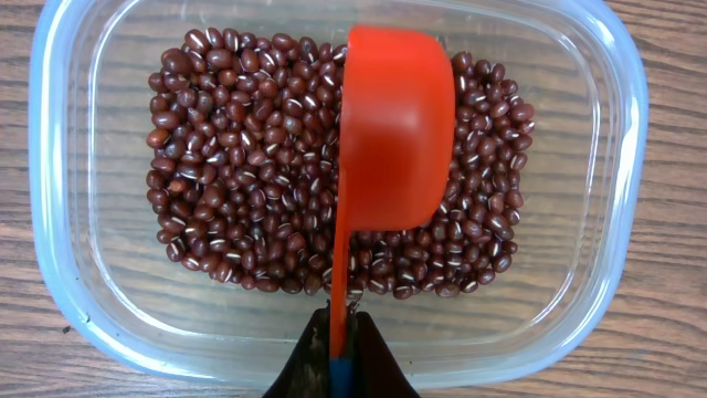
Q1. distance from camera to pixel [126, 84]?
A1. Approximately 151 mm.

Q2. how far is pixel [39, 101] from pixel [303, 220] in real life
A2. That's roughly 79 mm.

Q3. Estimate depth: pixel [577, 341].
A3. Estimated at 187 mm.

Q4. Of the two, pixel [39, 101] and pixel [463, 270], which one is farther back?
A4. Pixel [463, 270], it's more distant.

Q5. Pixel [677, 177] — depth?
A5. The camera is 187 mm from pixel [677, 177].

